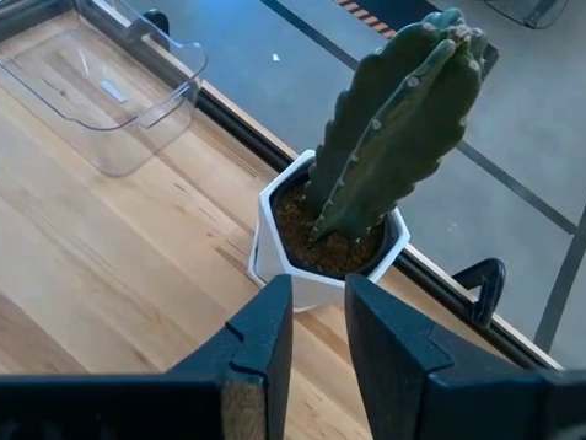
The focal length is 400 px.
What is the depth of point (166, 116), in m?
0.513
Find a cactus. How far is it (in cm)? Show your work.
Position in the image: (396, 127)
Edges: (345, 91), (437, 167)
Size in the image = sqrt((437 - 345)^2 + (167 - 91)^2) = 119 px
True size ≈ 6.8 cm
Depth = focal length * true size / size in the image = 400 * 6.8 / 119 = 22.9 cm
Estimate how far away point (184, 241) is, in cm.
46.6
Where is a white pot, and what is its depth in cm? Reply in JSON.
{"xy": [317, 289], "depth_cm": 35.7}
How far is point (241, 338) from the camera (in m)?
0.068
